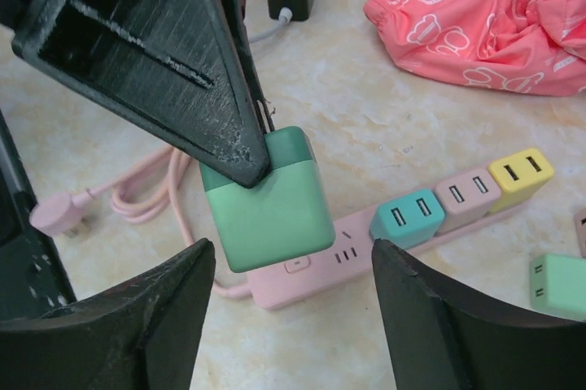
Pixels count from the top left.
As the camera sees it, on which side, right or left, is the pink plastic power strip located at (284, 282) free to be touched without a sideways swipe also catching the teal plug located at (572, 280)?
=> left
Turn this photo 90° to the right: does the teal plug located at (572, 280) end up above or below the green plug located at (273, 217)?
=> below
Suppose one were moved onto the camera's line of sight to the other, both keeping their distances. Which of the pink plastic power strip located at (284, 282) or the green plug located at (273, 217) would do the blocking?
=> the green plug
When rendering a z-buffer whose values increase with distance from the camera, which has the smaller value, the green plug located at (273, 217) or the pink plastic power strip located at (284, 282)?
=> the green plug
